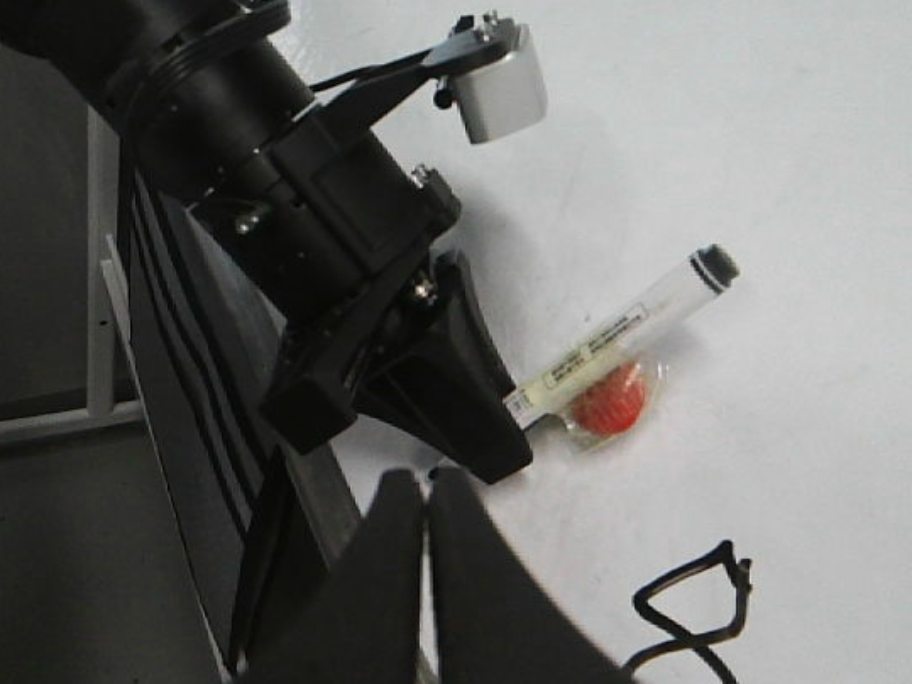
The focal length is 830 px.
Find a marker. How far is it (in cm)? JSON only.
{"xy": [704, 276], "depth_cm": 26.7}
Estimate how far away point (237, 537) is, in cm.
59.3
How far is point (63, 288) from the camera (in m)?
1.042
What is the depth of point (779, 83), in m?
0.313
